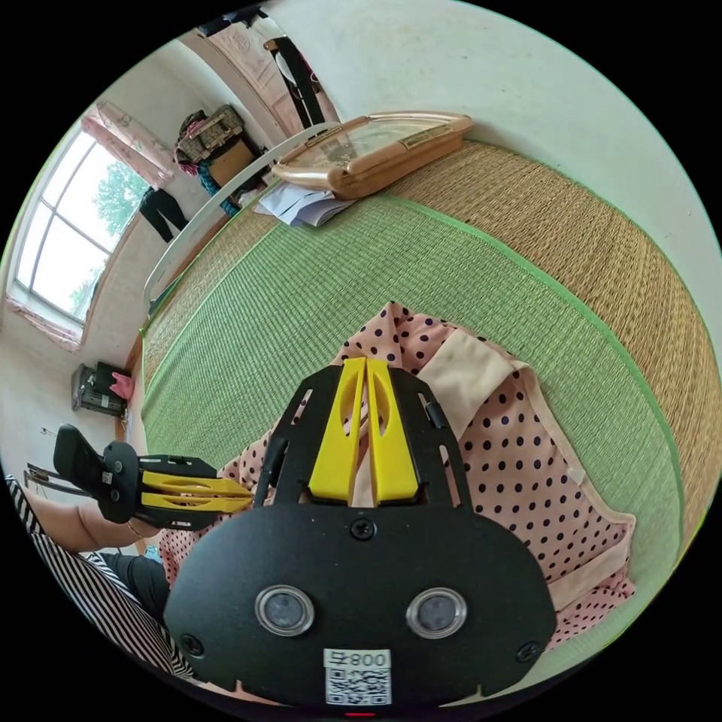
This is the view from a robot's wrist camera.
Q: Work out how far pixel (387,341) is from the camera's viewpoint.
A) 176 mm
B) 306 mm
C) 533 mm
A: A
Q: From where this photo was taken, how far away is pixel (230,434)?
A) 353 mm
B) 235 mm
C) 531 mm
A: B
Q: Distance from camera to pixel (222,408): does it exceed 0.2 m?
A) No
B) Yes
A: B
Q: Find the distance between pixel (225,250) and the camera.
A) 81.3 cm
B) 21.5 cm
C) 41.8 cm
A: C
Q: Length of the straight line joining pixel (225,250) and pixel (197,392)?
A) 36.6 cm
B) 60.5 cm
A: A
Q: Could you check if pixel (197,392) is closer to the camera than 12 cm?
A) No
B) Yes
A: A
